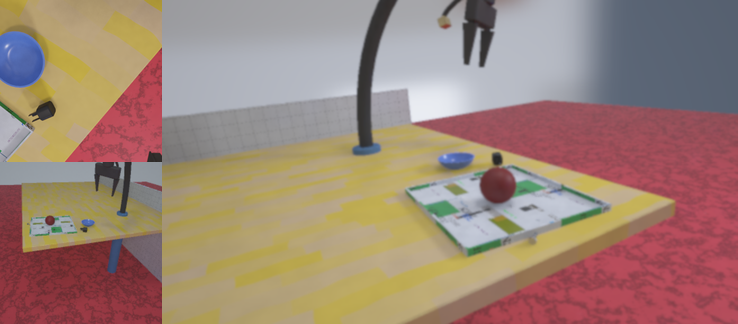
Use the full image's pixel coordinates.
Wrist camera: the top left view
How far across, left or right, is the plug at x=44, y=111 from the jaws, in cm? Looks like 4.3 centimetres left.
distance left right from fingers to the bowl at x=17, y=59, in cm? 9.3 centimetres left to line up with the bowl at x=17, y=59.
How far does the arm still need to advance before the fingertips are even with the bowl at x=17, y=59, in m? 0.247 metres.
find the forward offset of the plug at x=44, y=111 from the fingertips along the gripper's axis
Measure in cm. 20.1 centimetres.
